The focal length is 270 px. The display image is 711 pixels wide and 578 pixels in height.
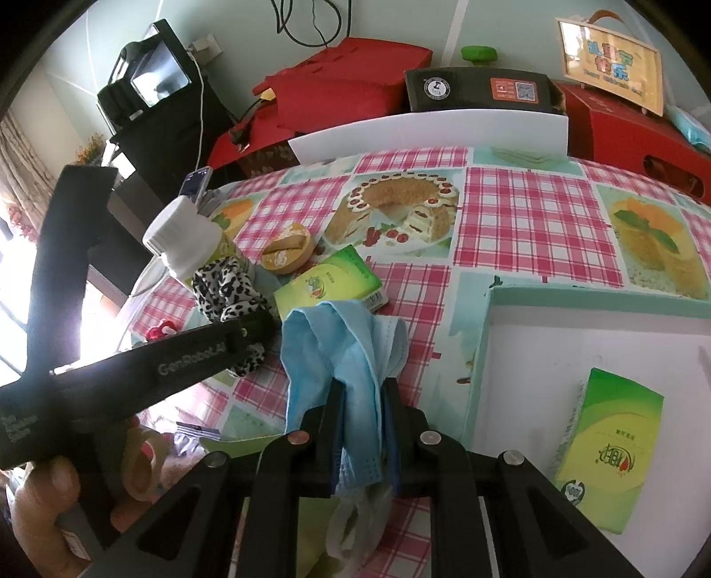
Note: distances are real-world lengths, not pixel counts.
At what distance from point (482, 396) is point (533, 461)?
43mm

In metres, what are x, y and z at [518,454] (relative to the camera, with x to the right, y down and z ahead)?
(0.048, 0.043, 0.065)

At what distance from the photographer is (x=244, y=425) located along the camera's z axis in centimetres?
15.8

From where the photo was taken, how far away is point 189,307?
26.0cm

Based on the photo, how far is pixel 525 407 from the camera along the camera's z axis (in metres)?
0.107

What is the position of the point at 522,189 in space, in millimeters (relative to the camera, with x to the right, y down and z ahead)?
(138, -106, 185)

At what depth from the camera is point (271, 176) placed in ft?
1.195

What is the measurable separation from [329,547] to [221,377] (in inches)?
5.88

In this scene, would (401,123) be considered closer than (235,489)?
No

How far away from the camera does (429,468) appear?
0.069 metres

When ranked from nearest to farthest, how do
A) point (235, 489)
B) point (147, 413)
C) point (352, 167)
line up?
1. point (235, 489)
2. point (147, 413)
3. point (352, 167)

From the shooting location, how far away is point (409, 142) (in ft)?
1.000

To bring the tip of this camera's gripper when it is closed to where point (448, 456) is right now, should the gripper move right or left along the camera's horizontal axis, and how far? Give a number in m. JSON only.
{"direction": "right", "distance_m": 0.024}

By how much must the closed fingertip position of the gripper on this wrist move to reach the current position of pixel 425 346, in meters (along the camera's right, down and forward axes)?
(0.035, -0.018, 0.019)

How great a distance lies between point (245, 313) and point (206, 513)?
13.4cm

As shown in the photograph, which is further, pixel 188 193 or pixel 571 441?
pixel 188 193

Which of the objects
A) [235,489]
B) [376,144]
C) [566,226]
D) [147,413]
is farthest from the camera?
[376,144]

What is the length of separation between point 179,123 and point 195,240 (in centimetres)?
59.8

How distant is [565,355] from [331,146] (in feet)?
1.306

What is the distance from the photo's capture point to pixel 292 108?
33.0 centimetres

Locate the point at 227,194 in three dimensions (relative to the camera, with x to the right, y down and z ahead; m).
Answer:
(-0.231, -0.206, 0.401)

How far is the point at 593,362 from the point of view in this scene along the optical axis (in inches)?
4.02

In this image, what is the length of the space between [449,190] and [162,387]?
0.240m

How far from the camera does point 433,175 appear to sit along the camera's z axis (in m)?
0.228

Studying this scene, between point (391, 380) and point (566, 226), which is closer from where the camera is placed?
point (391, 380)

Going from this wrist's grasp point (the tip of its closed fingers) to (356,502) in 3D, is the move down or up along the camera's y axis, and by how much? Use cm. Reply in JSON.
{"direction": "down", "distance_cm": 3.8}

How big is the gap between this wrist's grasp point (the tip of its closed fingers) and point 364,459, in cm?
3.7
